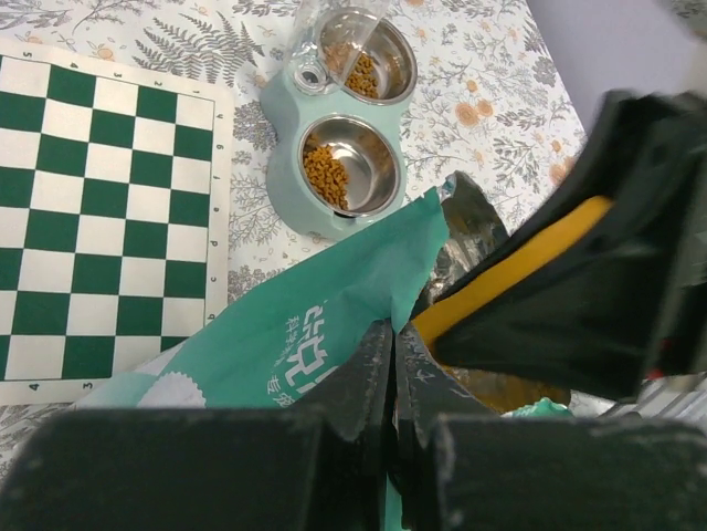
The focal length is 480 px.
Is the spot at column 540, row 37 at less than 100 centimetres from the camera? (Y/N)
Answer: Y
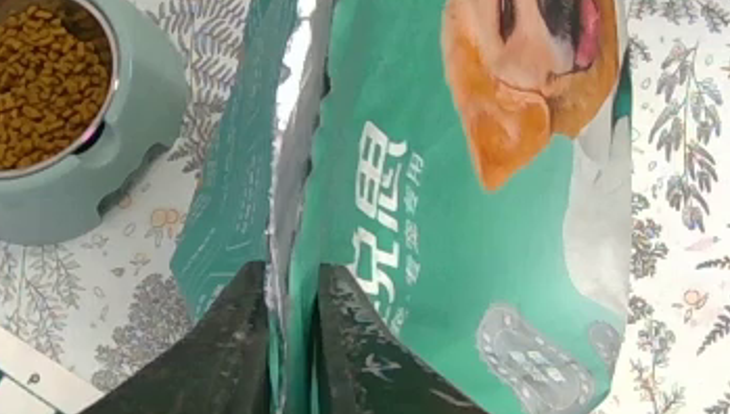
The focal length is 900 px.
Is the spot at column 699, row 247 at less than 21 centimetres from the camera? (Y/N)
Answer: N
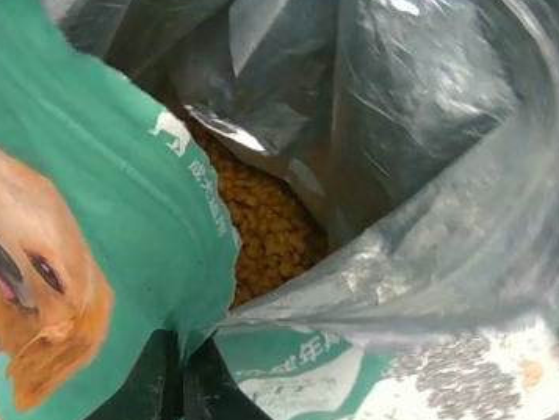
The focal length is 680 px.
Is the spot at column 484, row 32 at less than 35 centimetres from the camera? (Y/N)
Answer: Y
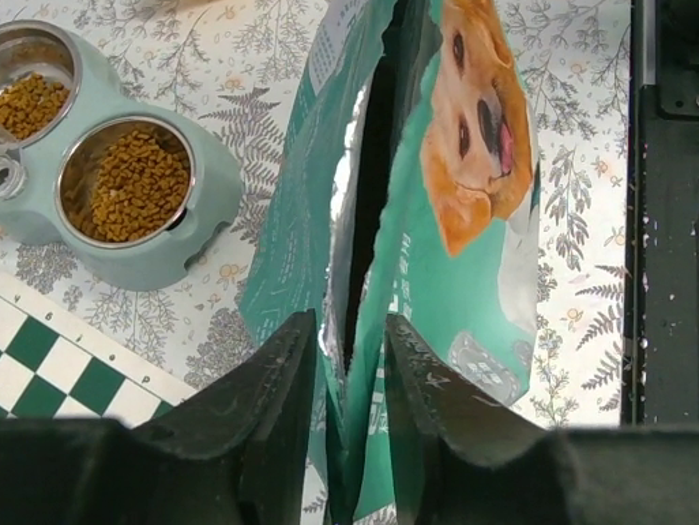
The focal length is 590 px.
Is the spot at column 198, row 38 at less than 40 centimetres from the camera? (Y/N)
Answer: N
